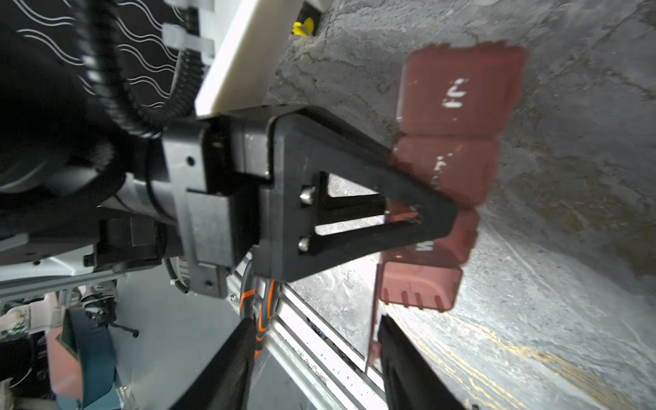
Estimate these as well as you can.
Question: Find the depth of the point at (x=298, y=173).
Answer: ~3.2 in.

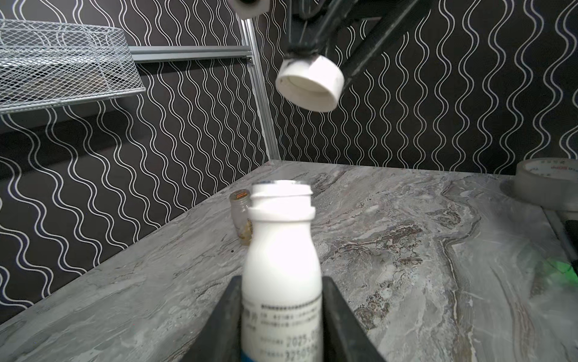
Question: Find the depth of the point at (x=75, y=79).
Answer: ~12.7 in.

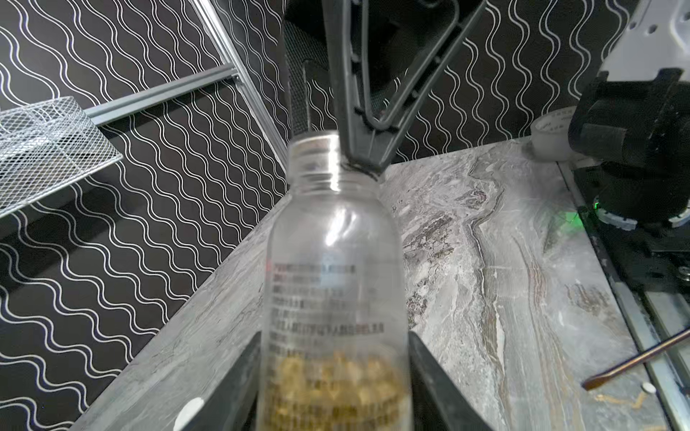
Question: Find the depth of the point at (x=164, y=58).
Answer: ~24.5 in.

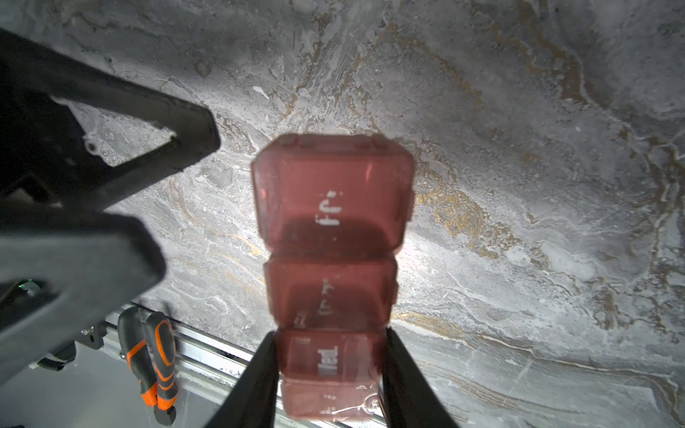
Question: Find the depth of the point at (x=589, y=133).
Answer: ~5.6 in.

